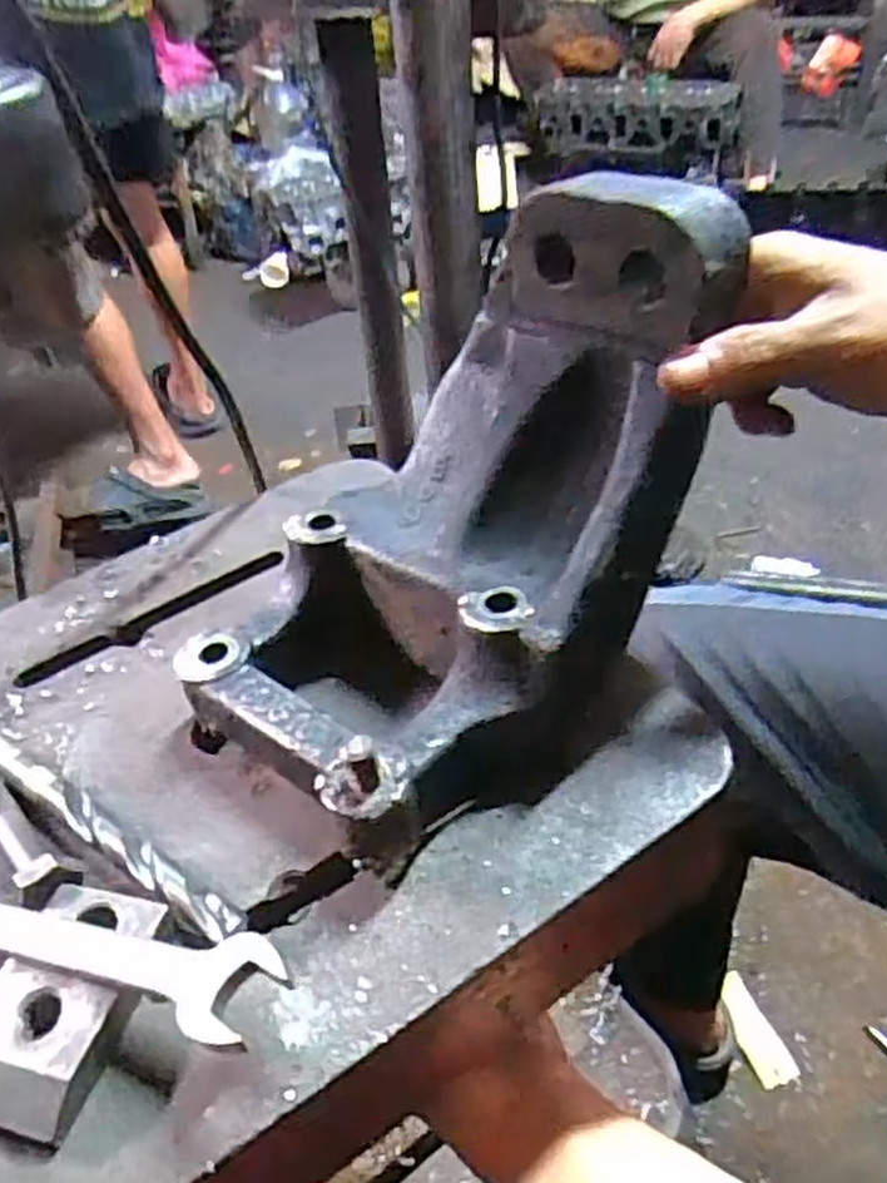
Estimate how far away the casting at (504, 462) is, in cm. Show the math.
Edges: (739, 209), (297, 786)
Physical size ≈ 26.7 cm
Size in pixels = √((739 - 297)² + (786 - 209)²) = 727 px
Focal length ≈ 920 px
Depth = focal length · physical size / size in pixels = 920 · 26.7 / 727 = 33.8 cm
